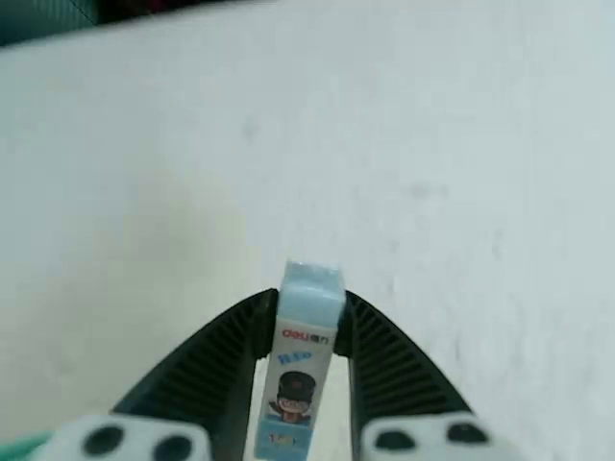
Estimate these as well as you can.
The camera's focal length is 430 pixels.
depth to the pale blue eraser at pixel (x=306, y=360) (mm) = 129
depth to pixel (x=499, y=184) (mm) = 289
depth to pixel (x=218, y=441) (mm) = 80
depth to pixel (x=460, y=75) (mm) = 296
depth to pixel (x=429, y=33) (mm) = 300
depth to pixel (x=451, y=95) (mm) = 297
